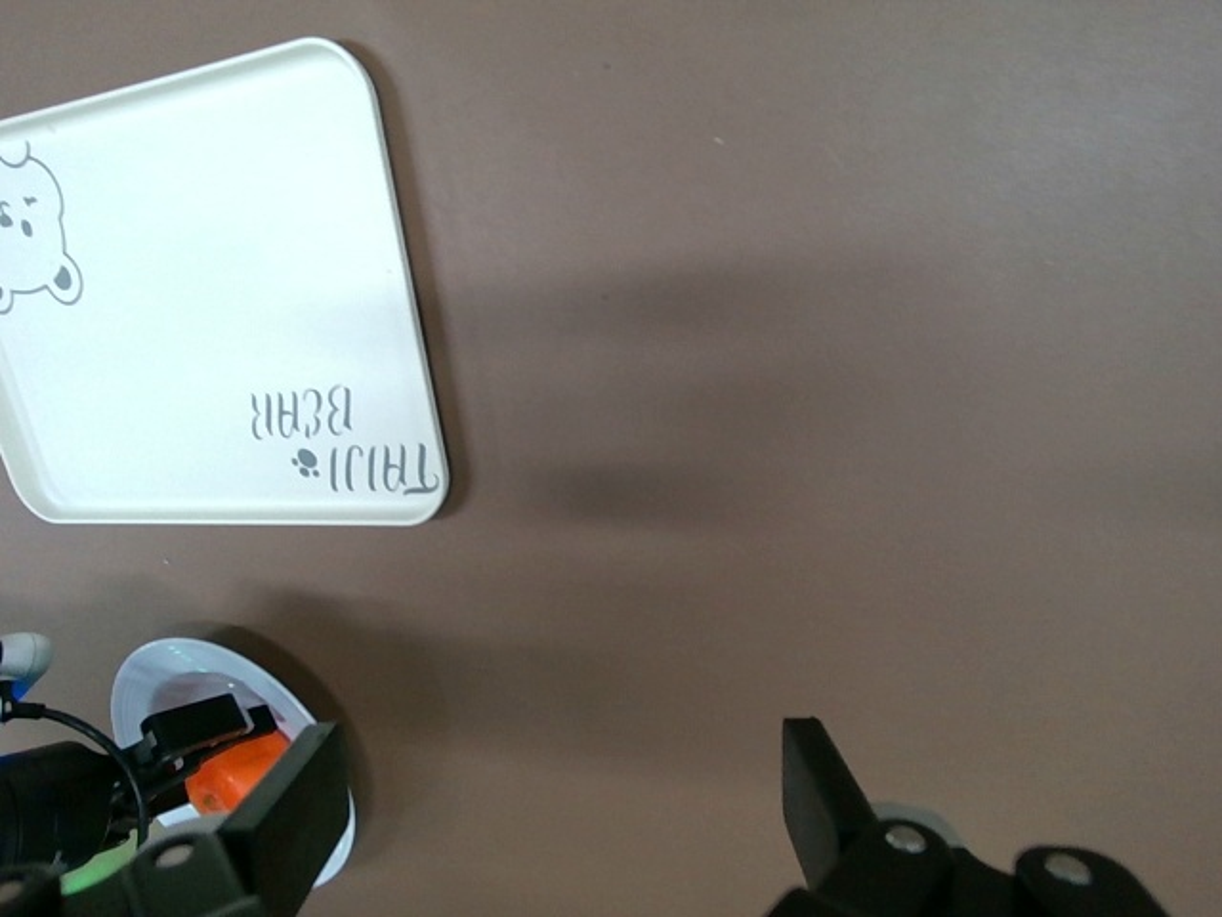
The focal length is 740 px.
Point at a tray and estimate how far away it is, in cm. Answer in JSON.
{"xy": [214, 362], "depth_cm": 46.5}
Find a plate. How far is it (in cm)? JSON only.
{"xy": [180, 669], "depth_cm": 52.7}
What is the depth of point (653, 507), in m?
0.398
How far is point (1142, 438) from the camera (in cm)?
31.3
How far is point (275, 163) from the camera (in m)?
0.407
